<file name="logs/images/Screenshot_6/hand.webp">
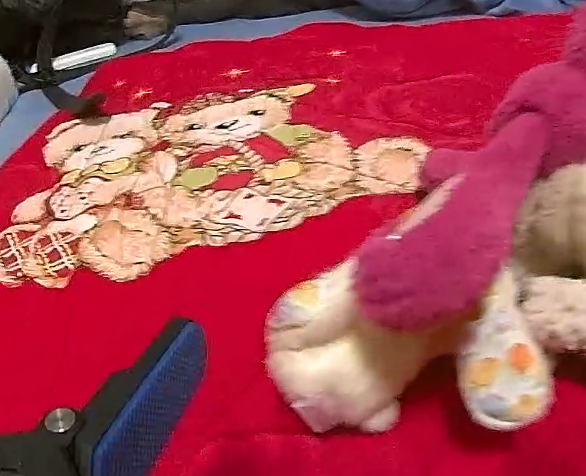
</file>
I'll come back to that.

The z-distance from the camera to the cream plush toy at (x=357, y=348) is 160 millimeters.
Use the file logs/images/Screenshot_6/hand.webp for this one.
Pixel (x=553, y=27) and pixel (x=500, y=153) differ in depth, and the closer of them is pixel (x=500, y=153).
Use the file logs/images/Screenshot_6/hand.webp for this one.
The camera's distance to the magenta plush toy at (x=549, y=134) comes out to 191 millimeters.
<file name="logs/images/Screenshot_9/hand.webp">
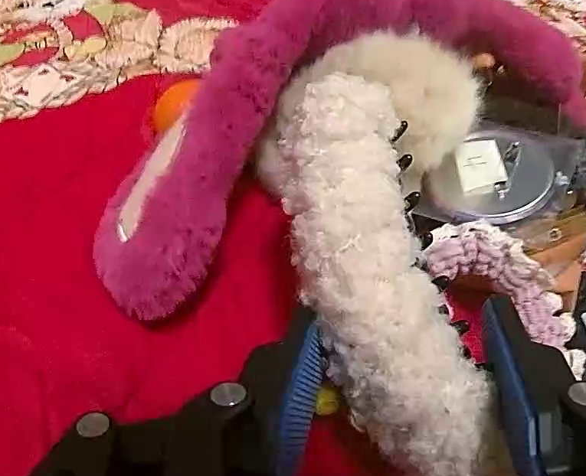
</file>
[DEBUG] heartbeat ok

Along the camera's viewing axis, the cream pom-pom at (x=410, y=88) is 152 millimeters out.
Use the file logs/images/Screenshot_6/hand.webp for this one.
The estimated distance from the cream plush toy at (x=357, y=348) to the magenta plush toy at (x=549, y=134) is 134 millimeters.
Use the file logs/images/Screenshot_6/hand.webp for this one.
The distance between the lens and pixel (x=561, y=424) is 159 millimeters.
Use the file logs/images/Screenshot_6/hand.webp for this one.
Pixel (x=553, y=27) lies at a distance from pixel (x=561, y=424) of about 659 millimeters.
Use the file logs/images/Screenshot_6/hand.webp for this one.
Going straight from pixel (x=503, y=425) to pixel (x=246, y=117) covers 369 millimeters.
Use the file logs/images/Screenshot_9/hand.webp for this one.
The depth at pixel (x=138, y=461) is 74 millimeters.
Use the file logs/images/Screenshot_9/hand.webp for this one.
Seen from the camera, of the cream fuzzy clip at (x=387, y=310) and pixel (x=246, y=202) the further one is pixel (x=246, y=202).
